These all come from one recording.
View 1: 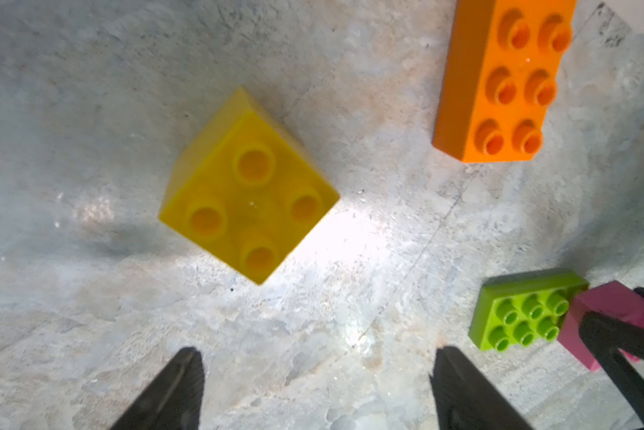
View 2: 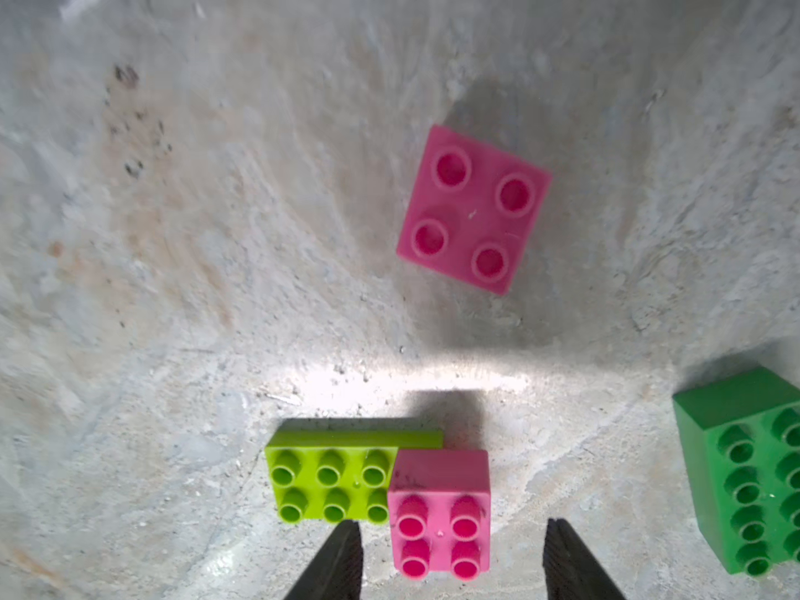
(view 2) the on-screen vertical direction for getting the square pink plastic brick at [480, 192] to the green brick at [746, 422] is down
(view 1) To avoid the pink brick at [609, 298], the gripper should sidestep left.
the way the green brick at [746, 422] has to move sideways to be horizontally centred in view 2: left.
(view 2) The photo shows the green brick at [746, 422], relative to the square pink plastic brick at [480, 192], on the right.
